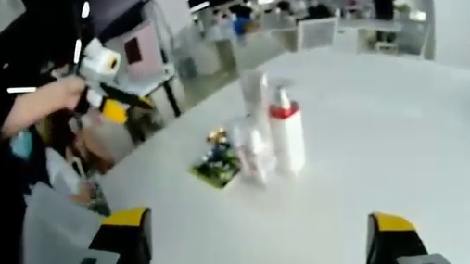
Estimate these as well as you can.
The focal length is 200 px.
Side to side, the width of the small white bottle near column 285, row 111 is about 4.7 centimetres.
